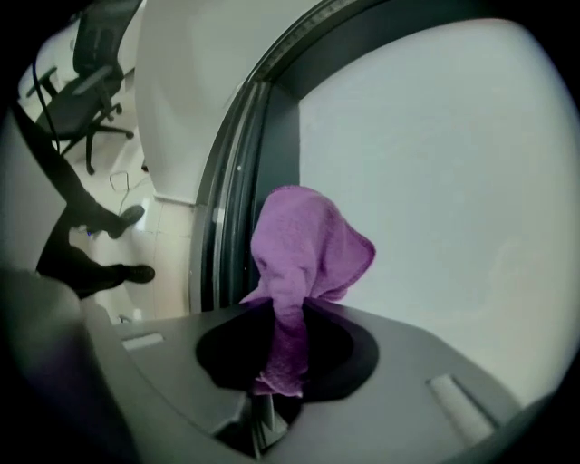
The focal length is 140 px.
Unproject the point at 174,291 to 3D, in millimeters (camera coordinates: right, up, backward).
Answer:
(-758, -400, -691)

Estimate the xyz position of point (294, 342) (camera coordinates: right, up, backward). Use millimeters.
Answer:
(3, -83, -84)

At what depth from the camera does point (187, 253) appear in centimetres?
78.7

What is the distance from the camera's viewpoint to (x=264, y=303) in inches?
3.32

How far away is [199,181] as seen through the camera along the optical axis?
0.584 m

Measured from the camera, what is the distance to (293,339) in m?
0.085

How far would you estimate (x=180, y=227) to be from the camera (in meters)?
0.774

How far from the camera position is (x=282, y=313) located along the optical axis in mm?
87

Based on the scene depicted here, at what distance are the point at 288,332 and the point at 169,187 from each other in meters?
0.873

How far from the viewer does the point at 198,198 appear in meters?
0.702

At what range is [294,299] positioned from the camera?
0.088 m

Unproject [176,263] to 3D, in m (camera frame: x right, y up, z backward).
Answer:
(-0.749, -0.217, -0.731)

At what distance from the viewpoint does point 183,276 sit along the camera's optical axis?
2.452 ft
